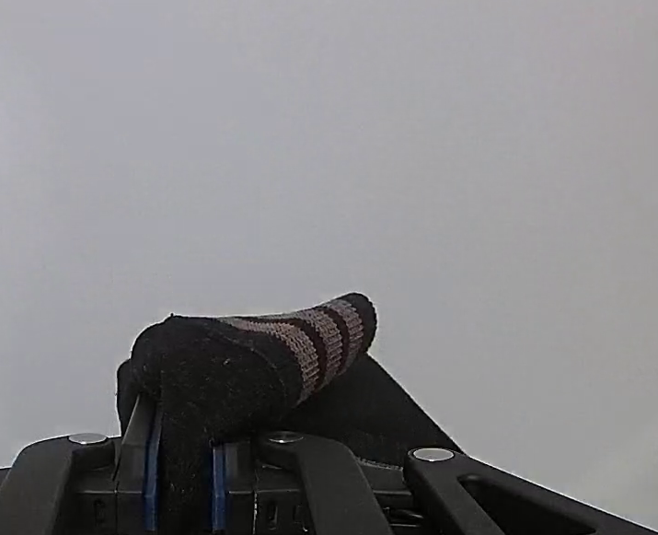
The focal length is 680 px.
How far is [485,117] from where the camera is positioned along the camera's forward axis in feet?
1.79

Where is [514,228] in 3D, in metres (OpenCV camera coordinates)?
(0.154, -0.030, 0.552)

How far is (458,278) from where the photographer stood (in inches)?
21.71

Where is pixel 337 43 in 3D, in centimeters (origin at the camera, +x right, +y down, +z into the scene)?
(1.1, -17.8, 53.5)

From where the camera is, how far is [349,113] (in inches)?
21.21

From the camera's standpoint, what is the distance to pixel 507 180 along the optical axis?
0.55 meters

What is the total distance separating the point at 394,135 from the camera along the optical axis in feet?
1.78

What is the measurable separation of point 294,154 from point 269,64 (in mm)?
75

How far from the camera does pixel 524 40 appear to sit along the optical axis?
542 millimetres

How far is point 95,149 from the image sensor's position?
52.9 cm

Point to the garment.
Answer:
(207, 365)

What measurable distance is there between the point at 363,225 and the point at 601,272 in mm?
211

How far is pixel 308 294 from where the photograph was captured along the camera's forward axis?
0.55 meters

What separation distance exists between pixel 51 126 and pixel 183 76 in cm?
11.8

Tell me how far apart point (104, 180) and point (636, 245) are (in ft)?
1.49
